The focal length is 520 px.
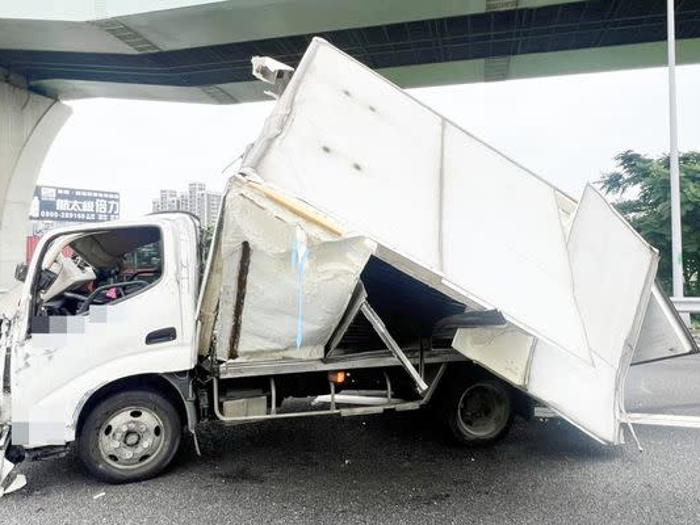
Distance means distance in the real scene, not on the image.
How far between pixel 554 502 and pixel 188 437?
299cm

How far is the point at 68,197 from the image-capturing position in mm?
47303

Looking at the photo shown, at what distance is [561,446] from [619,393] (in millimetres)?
777

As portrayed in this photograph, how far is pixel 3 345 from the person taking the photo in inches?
142

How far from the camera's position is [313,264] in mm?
2713

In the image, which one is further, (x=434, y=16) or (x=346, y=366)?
(x=434, y=16)

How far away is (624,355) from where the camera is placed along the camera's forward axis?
3825 millimetres

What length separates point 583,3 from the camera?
40.8ft

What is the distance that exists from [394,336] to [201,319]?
59.1 inches

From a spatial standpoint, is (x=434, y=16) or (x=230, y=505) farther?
(x=434, y=16)

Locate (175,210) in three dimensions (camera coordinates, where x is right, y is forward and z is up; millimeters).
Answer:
(-1380, 4183, 410)

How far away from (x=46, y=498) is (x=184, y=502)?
943 millimetres

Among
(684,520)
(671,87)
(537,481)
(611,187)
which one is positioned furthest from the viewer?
(611,187)

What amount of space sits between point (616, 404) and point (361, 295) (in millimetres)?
2076

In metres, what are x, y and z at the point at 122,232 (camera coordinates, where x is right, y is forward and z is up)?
(-1.78, 4.15, 0.23)

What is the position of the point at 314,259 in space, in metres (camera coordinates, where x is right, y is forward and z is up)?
(-0.18, 2.69, 0.02)

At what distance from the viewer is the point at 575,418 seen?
3.46 metres

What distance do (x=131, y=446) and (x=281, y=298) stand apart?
172cm

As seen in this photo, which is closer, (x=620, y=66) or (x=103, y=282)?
(x=103, y=282)

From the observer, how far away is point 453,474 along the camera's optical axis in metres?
3.76

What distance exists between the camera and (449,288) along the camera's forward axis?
2.66 meters

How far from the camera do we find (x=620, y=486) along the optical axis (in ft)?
11.5

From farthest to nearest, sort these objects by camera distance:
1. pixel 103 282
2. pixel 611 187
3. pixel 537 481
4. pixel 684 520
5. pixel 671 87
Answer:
pixel 611 187
pixel 671 87
pixel 103 282
pixel 537 481
pixel 684 520
